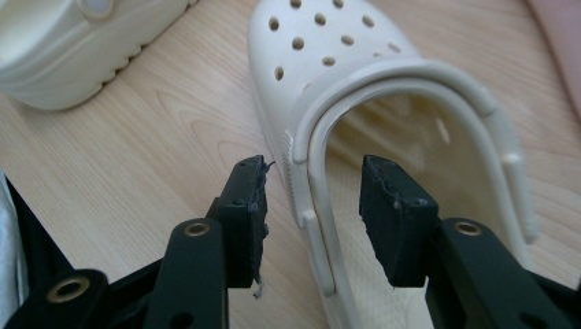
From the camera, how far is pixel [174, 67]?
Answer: That's 25.2 cm.
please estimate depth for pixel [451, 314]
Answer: About 6.4 cm from the camera.
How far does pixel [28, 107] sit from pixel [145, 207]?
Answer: Best guess: 16.0 cm.
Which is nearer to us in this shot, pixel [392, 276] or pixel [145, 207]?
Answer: Pixel [392, 276], I think.
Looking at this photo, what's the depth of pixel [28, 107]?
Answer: Somewhere near 25.9 cm.
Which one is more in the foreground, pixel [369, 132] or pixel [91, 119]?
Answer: Pixel [369, 132] is closer to the camera.
